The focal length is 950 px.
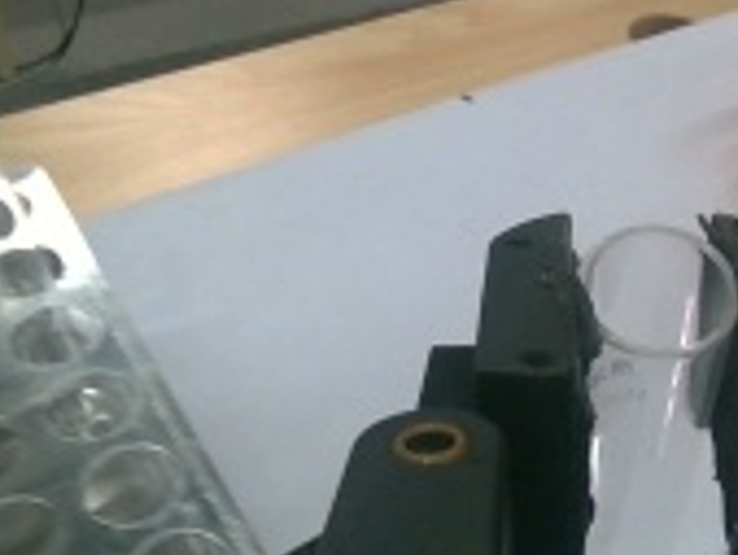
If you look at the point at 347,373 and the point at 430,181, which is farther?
the point at 430,181

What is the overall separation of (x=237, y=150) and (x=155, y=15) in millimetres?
1416

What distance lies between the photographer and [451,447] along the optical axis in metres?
0.073

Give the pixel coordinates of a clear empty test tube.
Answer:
(639, 417)

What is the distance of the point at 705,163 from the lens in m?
0.390

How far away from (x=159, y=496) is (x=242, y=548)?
2.1cm

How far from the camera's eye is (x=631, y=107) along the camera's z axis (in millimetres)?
418

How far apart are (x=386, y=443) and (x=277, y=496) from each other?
0.708ft

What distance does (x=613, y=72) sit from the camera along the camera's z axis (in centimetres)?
43.7

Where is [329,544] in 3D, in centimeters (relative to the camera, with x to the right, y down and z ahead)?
(-0.2, 1.8, 6.4)

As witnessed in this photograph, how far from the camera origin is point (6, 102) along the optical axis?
156.1cm

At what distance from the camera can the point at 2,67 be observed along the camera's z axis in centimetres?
161.3

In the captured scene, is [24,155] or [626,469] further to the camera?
[24,155]

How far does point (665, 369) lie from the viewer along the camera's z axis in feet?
0.310

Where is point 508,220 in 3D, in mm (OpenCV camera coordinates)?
(55, -22, 366)

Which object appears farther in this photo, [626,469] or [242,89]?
[242,89]

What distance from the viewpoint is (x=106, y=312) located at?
23.6 centimetres

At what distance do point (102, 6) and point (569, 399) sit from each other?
1815 mm
